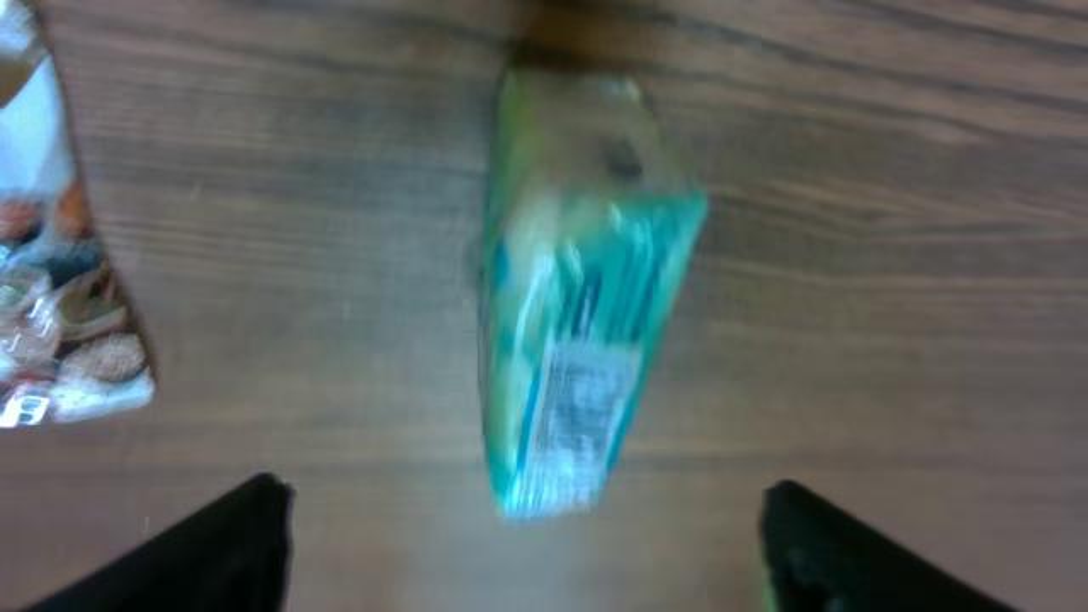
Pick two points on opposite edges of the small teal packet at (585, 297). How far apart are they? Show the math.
True size ≈ 8.9 cm
Edges: (560, 512), (612, 77)
Size in the image = √((612 − 560)² + (512 − 77)²) = 438 px
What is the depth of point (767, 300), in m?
0.145
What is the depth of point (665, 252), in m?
0.077
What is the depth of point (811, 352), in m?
0.157
